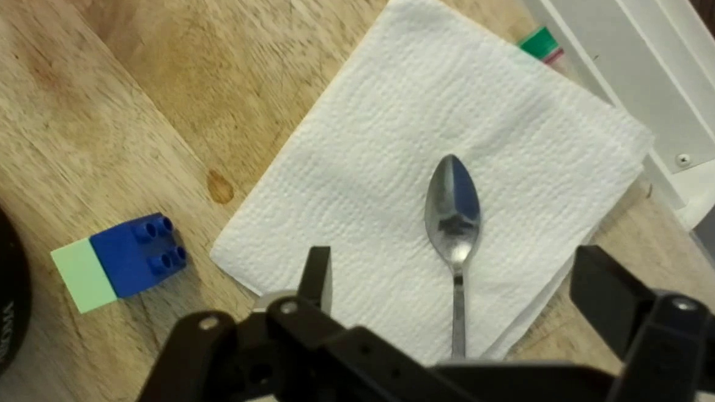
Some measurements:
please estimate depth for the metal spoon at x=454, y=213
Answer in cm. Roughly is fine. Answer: 20 cm
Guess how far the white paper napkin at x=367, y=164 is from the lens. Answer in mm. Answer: 219 mm
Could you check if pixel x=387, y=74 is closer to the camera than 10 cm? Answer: No
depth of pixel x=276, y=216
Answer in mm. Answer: 226 mm
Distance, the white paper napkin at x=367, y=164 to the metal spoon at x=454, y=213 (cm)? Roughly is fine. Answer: 5 cm
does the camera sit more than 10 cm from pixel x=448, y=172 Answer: Yes
